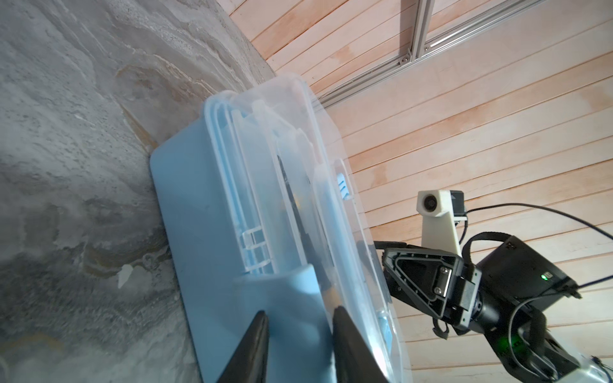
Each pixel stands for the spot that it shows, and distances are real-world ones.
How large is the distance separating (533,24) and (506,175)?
39.7 cm

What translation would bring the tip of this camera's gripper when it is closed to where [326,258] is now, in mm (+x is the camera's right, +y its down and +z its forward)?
(16, -19, 26)

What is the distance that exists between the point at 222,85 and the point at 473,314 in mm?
425

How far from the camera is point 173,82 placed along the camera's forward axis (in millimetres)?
212

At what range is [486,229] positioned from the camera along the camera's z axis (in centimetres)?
62.8

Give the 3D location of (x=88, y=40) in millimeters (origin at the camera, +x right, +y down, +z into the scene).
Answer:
(-148, -103, 150)

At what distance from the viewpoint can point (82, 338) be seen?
0.106 m

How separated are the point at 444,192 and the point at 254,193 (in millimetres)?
244

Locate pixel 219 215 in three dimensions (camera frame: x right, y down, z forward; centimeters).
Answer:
(-4.9, 1.0, 13.2)

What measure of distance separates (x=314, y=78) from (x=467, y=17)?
1.521 ft

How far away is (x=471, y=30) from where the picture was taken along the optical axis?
63.2 centimetres

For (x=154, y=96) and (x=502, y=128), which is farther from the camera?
(x=502, y=128)

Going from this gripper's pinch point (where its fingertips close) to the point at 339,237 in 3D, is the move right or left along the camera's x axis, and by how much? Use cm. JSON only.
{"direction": "right", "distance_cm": 2.2}

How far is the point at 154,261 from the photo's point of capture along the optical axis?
14.7 cm

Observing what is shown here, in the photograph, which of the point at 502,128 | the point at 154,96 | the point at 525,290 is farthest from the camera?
the point at 502,128

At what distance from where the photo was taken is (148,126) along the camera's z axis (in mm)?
173

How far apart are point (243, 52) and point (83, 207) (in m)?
0.369

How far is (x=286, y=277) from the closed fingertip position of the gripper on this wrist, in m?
0.020

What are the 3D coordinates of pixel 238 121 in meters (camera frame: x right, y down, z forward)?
(-0.037, -0.043, 0.131)

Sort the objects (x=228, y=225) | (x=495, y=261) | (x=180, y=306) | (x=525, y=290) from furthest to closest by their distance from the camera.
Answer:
(x=495, y=261), (x=525, y=290), (x=180, y=306), (x=228, y=225)

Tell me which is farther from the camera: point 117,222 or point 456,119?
point 456,119

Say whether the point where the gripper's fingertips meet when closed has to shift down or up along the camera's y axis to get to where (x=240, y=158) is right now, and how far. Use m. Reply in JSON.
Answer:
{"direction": "up", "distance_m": 0.073}

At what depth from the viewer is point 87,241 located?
11.9cm

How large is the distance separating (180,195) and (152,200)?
0.029m

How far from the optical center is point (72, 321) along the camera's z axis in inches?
4.11

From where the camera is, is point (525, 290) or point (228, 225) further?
point (525, 290)

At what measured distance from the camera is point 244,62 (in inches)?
15.16
